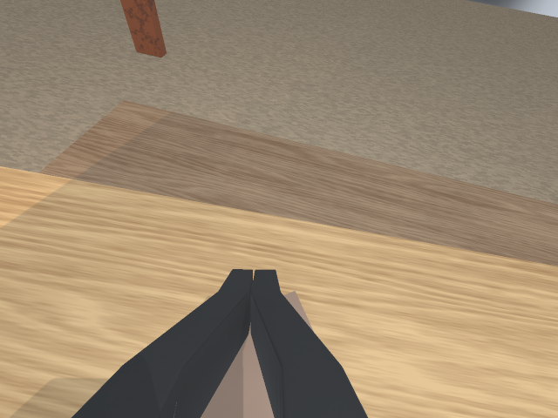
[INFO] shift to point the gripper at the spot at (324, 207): 4.9 cm right, then 2.4 cm up.
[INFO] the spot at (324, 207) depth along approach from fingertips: 8.7 cm.
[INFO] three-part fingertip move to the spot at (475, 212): 17.8 cm right, then 1.8 cm up, then 9.8 cm forward.
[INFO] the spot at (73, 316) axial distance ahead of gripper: 1.6 cm.
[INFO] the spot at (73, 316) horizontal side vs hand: Left.
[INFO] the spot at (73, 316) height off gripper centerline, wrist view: 2.4 cm down.
